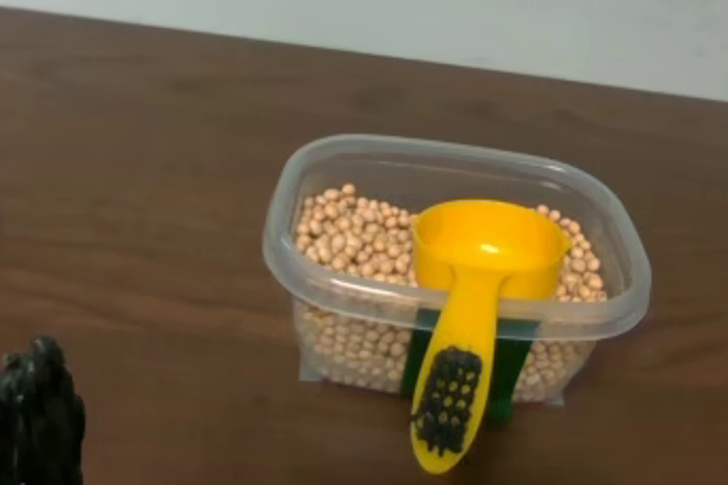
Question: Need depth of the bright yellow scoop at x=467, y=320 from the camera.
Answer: around 23.6 centimetres

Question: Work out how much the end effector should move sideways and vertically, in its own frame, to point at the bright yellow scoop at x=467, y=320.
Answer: 2.0 centimetres to the right, then 7.5 centimetres down

